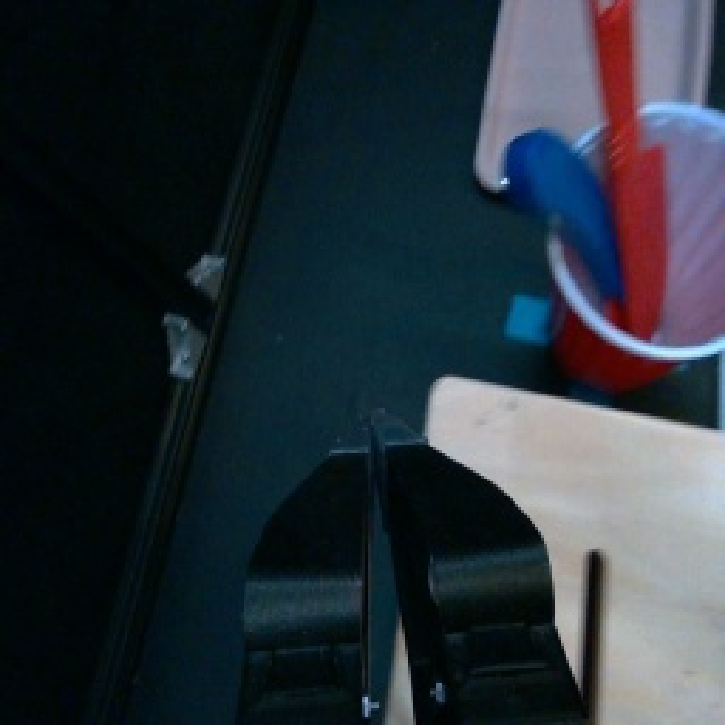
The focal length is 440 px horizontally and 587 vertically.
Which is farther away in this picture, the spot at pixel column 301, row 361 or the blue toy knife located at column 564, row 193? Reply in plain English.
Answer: Farther: the spot at pixel column 301, row 361
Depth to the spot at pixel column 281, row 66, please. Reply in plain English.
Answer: Maybe 41.7 centimeters.
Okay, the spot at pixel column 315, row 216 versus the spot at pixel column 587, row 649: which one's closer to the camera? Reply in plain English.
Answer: The spot at pixel column 587, row 649 is closer to the camera.
